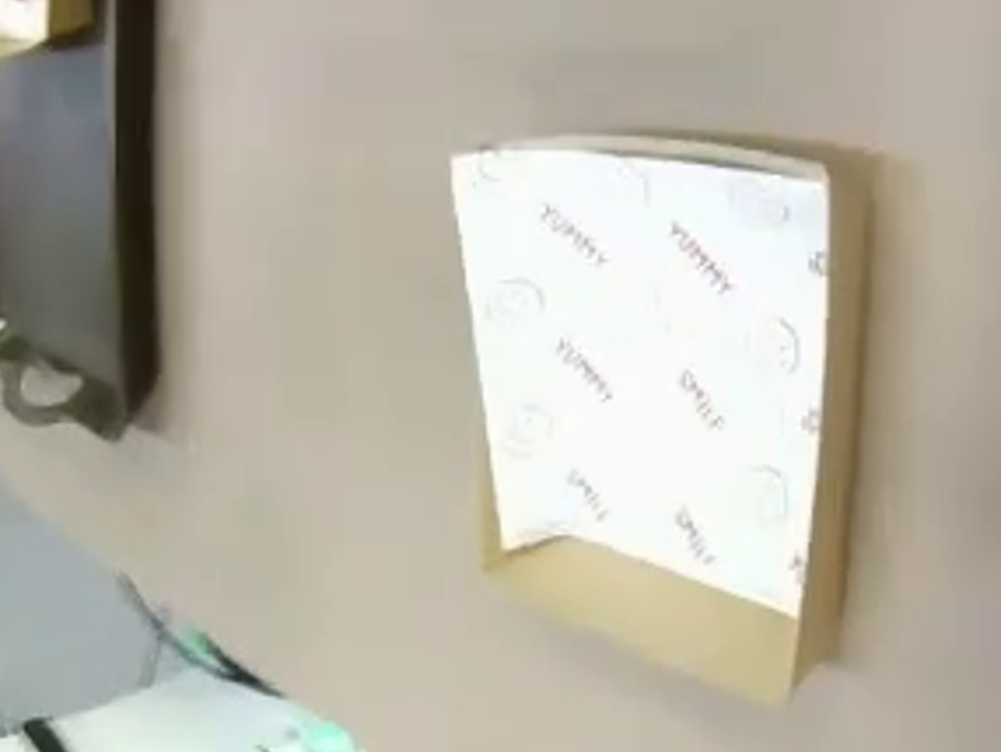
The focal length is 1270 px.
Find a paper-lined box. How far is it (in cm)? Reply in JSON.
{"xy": [663, 288], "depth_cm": 37.2}
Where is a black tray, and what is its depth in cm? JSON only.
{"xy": [47, 124], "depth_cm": 68.3}
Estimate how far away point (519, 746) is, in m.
0.472
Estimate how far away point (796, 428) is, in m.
0.353
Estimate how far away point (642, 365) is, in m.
0.387
